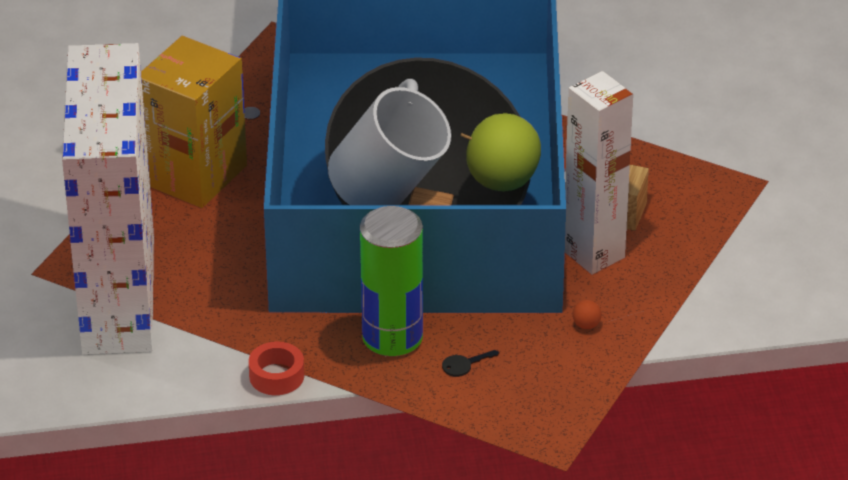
Query: How much distance separates the camera from the mug at [390, 148] in meters?
Result: 2.6 metres
Query: Estimate how far from the lens the can at [391, 281] is. Use meters.
Result: 2.6 metres
Query: Now find how far the box at [194, 120] is from the can at [391, 281]. Use meters.
Result: 0.3 metres
Query: what depth is pixel [843, 280] at
Use meters.
Result: 2.7 metres
Query: camera to the box at [194, 120] distance pls
Use meters.
Result: 2.7 metres
Query: How far does pixel [577, 17] lie from the point of view of this shot in meters?
Result: 3.0 metres
Query: What's the depth to pixel [455, 102] in meters?
Result: 2.8 metres
Query: At what distance from the camera does pixel [516, 345] appear in meters?
Result: 2.7 metres
